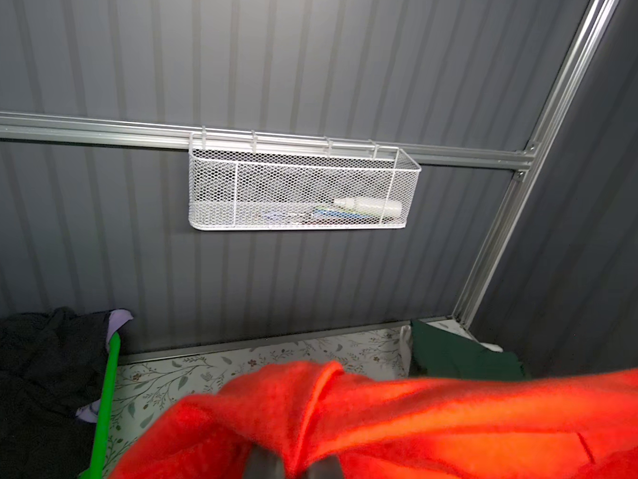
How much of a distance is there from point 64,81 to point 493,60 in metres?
0.763

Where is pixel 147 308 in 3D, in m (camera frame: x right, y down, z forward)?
(-0.370, 0.137, 0.658)

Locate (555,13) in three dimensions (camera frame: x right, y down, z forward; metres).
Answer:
(0.459, -0.415, 0.653)

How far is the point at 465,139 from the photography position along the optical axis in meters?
0.727

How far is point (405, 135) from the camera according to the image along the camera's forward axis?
0.669 meters

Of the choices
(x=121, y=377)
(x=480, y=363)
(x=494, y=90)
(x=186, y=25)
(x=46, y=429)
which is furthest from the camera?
(x=480, y=363)

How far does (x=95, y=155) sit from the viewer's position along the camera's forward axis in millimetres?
487

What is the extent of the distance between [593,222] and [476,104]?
32.8 centimetres

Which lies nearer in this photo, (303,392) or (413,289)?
(303,392)

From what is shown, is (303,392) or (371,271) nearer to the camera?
(303,392)

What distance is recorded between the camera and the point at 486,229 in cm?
89.5

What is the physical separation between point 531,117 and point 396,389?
33.21 inches

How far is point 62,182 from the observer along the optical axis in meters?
0.488

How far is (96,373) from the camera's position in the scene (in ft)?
1.772

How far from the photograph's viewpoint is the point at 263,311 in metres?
0.772

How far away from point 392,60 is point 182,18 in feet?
1.190

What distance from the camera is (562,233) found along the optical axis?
2.522ft
